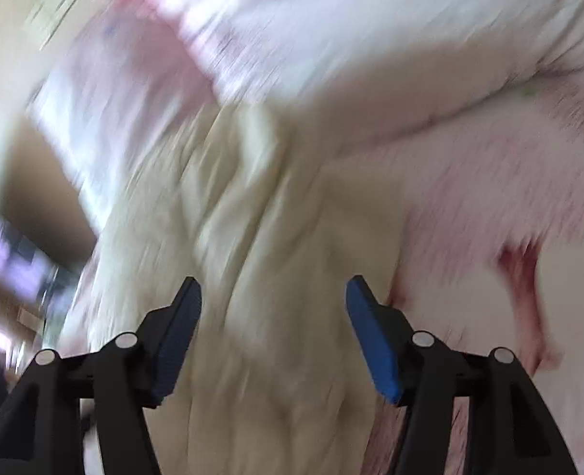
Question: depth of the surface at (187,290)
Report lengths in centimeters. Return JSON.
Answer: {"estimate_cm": 10.7}

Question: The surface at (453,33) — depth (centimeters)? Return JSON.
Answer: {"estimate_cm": 21.7}

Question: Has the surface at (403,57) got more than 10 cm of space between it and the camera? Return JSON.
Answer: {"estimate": true}

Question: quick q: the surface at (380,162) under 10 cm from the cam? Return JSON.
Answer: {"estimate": false}

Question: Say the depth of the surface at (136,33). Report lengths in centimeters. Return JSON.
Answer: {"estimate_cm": 33.7}

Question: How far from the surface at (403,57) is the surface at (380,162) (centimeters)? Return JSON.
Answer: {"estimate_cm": 12.9}

